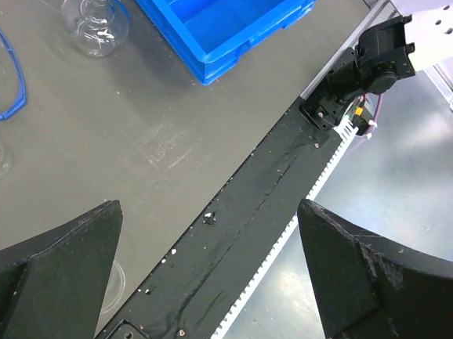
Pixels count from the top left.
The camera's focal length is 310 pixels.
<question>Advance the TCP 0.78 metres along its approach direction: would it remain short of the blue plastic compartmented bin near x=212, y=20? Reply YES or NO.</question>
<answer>NO.</answer>
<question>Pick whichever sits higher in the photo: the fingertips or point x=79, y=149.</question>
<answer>Point x=79, y=149.</answer>
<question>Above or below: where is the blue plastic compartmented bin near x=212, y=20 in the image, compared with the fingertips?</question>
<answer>Above.</answer>
